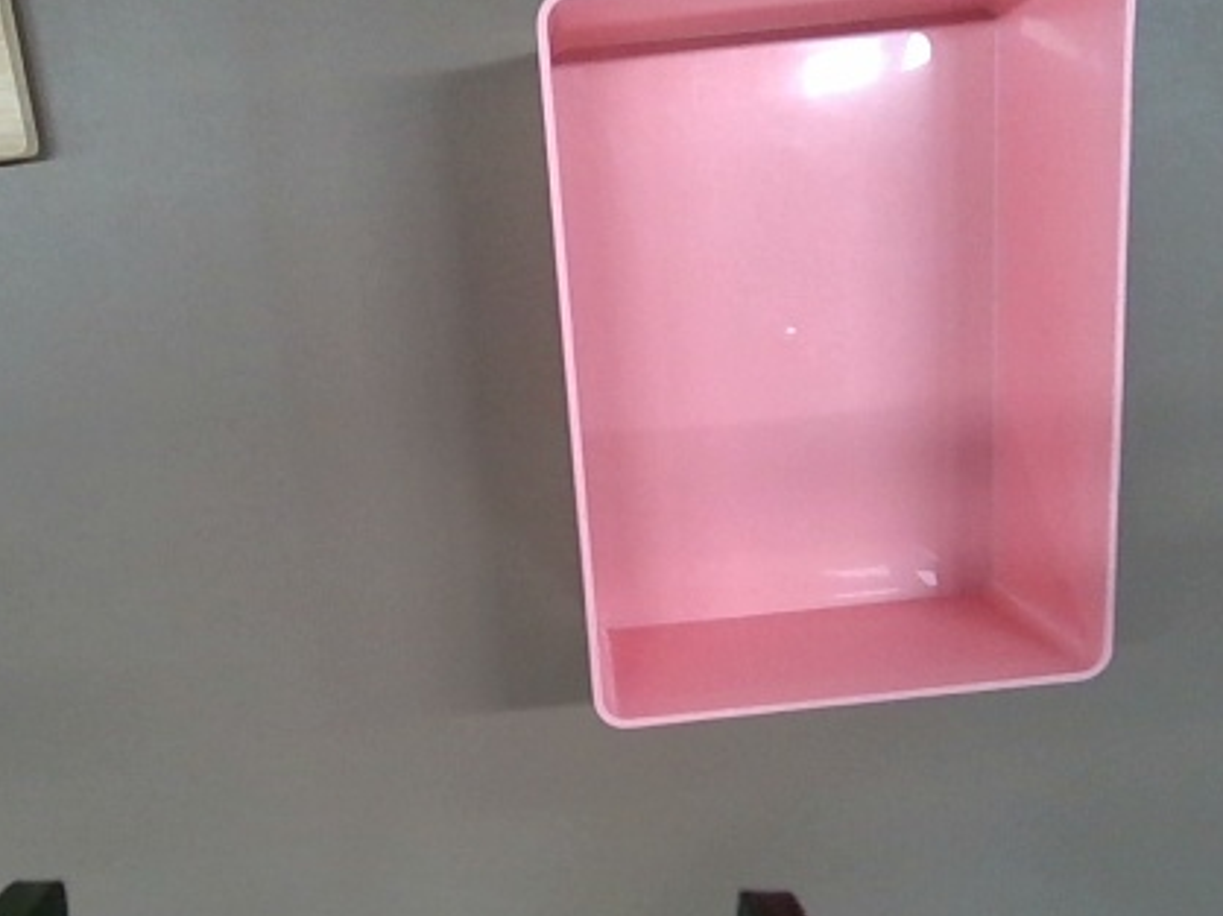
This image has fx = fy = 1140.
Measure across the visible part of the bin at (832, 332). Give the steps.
True span ~ 25.3 cm
Edge pixels: (565, 356), (1125, 308)
Span in pixels = sqrt((1125 - 565)**2 + (356 - 308)**2) = 562 px
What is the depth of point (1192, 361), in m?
0.585
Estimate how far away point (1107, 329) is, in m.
0.491
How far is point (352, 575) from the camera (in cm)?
60.7
